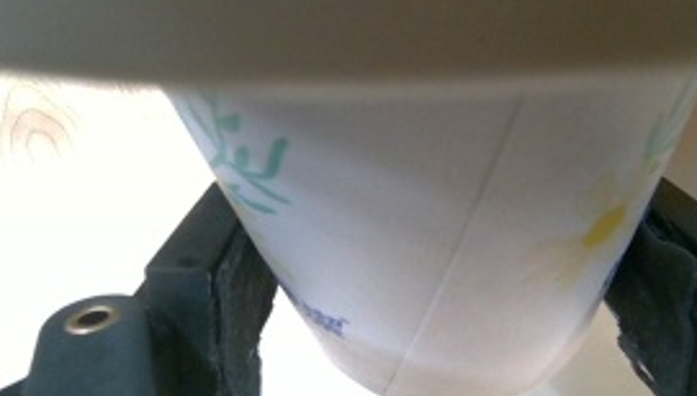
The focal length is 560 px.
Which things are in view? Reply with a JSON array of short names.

["paper cup", "gripper jaws", "wood-grain surface"]

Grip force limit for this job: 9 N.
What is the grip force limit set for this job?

9 N

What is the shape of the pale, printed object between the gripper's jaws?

It is round and tapered, getting narrower away from the rim.

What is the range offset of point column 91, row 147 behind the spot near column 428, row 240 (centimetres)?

22.3

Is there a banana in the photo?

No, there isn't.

